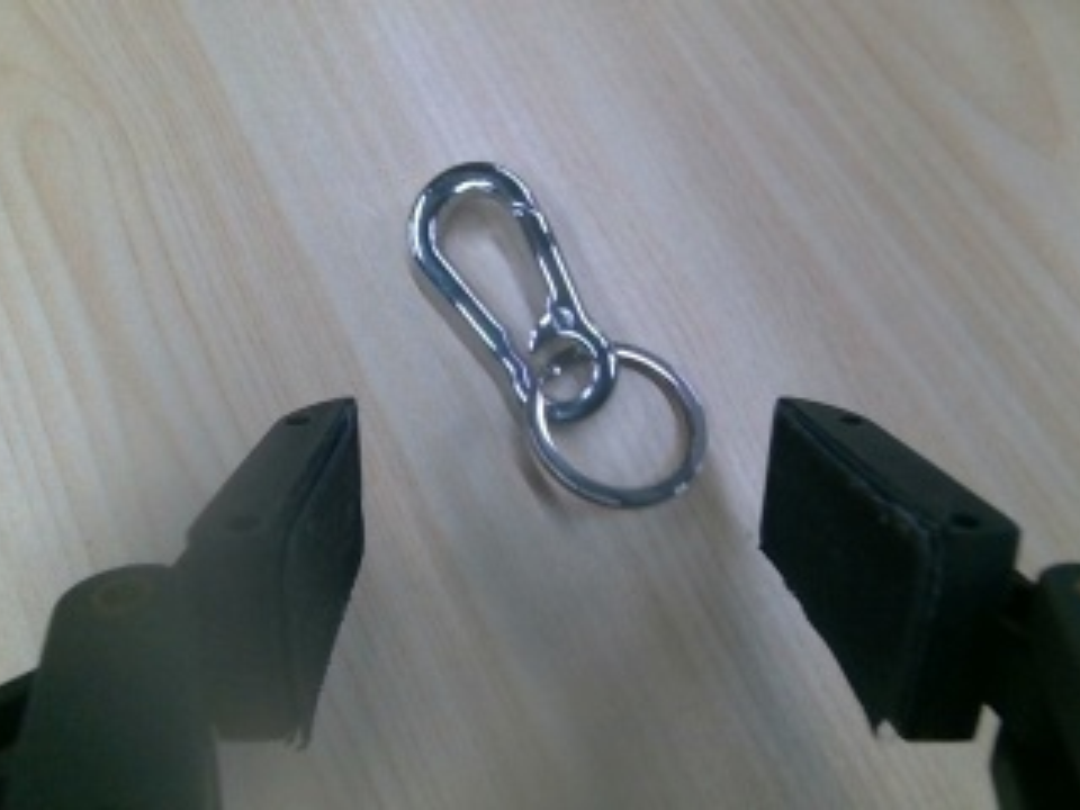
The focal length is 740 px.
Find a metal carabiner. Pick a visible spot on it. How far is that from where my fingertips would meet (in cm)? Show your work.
Where the fingertips would meet: pixel (556, 447), depth ≈ 11.2 cm
Metal carabiner: pixel (477, 177), depth ≈ 13.2 cm
Forward = object depth - fingertip depth = 13.2 - 11.2 = 2.0 cm
Right of the fingertips ≈ -1.3 cm
Down from the fingertips ≈ -4.7 cm
Straight-line distance = sqrt(forward^2 + right^2 + down^2) = sqrt(2.0^2 + (-1.3)^2 + (-4.7)^2) = 5.3 cm
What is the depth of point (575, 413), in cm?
12.6
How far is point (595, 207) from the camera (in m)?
0.13
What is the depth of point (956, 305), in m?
0.13
